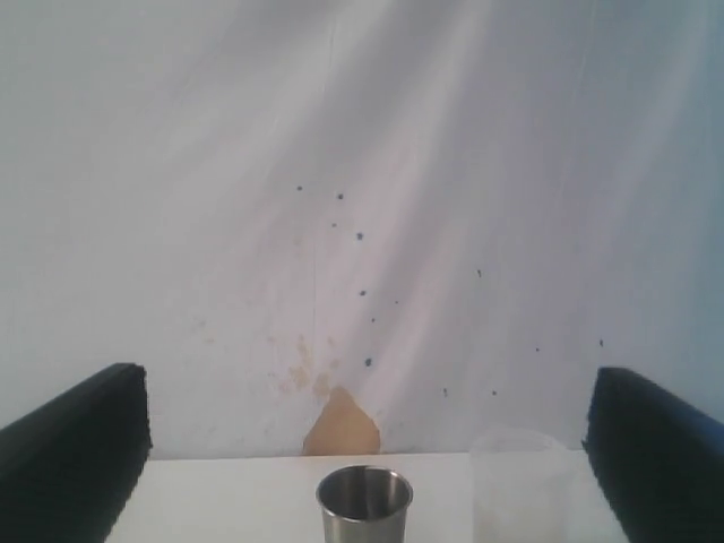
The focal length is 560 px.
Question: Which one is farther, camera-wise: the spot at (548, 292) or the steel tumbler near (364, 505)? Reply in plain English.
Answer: The spot at (548, 292) sits farther back.

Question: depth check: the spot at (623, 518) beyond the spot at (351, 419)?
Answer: No.

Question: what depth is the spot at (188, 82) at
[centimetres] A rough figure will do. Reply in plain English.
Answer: About 74 centimeters.

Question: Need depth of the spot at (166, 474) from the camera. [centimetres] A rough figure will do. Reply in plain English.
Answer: 77 centimeters.

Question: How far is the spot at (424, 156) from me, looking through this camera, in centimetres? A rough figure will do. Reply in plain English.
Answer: Roughly 77 centimeters.

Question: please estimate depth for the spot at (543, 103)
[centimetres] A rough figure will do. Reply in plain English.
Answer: It's about 77 centimeters away.

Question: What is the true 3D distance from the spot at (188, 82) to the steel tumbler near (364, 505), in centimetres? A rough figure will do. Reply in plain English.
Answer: That's roughly 56 centimeters.

